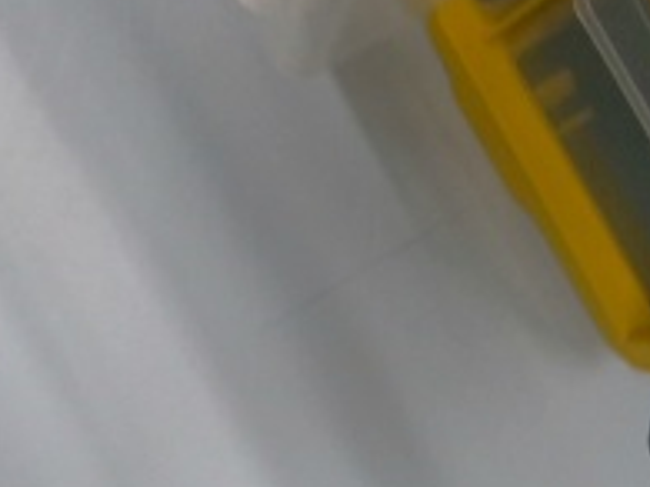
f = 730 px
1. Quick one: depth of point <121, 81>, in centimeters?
Maybe 27.5cm.
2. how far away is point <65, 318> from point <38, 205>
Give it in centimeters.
Around 4.5cm.
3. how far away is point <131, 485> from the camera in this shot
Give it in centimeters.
Roughly 27.1cm.
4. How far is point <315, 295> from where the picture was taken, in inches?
Its depth is about 11.3in.
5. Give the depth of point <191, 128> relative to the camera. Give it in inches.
The camera is 11.0in from point <191, 128>.
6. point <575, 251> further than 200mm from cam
Yes.
